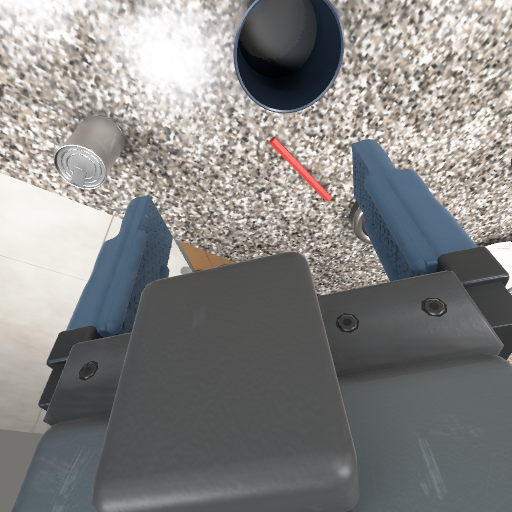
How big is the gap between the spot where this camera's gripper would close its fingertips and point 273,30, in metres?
0.31

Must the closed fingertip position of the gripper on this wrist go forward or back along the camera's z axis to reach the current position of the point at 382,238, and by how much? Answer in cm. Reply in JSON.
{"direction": "back", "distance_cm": 3.4}

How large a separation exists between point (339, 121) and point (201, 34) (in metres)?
0.20

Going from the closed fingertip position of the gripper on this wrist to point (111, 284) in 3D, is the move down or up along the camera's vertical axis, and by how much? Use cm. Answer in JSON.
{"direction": "down", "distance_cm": 4.0}

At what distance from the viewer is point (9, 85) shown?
1.281ft

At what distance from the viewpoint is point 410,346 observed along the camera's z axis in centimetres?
6.2

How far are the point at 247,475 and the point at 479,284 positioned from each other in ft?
0.24

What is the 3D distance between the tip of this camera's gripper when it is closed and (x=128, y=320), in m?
0.08

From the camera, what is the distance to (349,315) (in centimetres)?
6.9

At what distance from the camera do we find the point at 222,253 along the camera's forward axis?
1.980 ft

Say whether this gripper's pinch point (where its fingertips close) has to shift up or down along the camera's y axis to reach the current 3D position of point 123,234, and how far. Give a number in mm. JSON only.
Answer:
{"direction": "down", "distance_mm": 21}

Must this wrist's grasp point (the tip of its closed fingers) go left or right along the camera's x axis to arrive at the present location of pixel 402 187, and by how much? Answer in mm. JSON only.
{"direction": "right", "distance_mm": 51}

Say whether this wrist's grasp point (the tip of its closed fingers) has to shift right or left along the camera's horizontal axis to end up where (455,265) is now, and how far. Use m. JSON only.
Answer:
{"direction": "right", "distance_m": 0.052}

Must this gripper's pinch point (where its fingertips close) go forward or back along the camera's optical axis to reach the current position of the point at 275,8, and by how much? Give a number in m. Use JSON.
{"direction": "forward", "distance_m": 0.192}

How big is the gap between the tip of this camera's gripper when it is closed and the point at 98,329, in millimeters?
91

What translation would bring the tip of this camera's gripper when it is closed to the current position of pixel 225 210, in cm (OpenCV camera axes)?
(-5.0, -4.6, 38.0)

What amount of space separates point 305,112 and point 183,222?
10.31 inches

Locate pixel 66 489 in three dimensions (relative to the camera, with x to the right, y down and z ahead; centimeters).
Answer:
(-3.4, 4.2, 5.8)

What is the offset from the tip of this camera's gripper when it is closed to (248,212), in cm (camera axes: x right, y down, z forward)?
(-1.2, -4.4, 38.6)

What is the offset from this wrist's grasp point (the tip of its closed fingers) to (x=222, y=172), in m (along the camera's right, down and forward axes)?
(-0.050, -0.097, 0.332)
